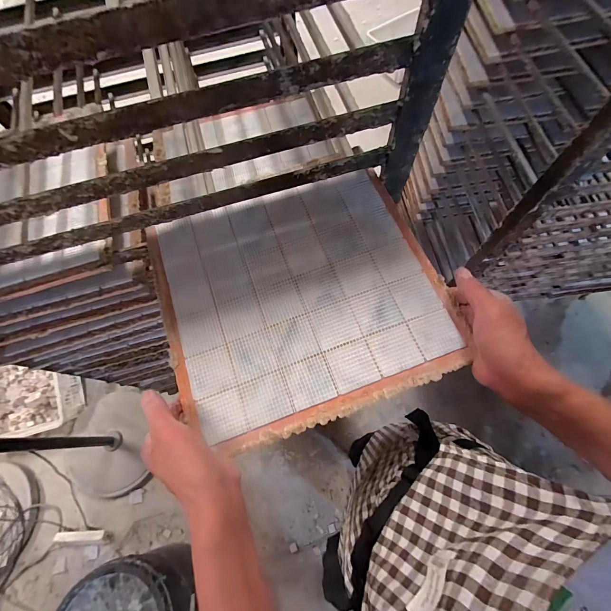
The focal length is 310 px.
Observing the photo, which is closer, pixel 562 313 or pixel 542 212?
pixel 542 212

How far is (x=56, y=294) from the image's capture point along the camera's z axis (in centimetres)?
47.4

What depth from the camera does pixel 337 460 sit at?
1277 mm

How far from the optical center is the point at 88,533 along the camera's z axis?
1.165 m

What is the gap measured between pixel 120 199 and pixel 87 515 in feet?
4.420

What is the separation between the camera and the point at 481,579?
20.6 cm

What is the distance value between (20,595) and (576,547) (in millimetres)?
1858

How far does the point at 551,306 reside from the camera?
147.4cm

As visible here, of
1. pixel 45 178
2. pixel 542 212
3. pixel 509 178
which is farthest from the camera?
pixel 509 178

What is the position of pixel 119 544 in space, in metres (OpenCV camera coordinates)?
(-0.731, 0.938, 1.211)

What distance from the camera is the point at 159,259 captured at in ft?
1.352

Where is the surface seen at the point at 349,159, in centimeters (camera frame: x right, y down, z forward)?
(5.6, -18.3, 38.7)

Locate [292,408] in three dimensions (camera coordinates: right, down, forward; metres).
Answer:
(-0.014, 0.111, 0.331)

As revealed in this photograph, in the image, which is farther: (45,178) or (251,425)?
(45,178)

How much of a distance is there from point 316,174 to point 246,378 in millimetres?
267

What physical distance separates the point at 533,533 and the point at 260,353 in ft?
0.901

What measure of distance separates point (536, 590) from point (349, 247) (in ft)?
1.095

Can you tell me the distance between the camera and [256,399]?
0.339 meters

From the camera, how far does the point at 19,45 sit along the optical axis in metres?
0.208

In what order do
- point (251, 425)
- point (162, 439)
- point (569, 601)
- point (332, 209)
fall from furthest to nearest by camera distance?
1. point (332, 209)
2. point (251, 425)
3. point (162, 439)
4. point (569, 601)

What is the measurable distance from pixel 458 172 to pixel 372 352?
99.6 centimetres

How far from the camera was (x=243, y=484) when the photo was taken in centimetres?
128.3

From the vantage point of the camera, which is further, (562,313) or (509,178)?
(562,313)
